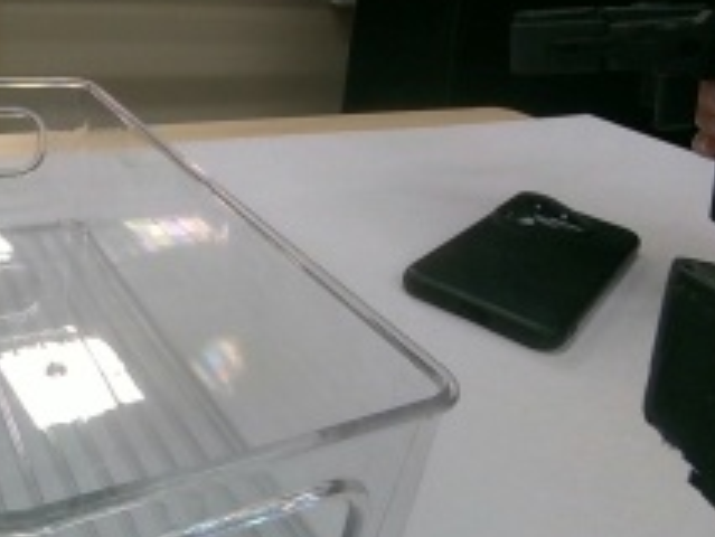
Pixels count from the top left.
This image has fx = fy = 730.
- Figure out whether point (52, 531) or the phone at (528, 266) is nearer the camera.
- Point (52, 531).
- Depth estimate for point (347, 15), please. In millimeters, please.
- 1947 millimeters.
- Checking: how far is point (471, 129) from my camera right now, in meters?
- 0.647 meters.
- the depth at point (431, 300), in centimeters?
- 34.8 centimeters.
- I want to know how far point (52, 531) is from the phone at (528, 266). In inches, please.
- 12.0 inches.
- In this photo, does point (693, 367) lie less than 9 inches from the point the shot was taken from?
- Yes.
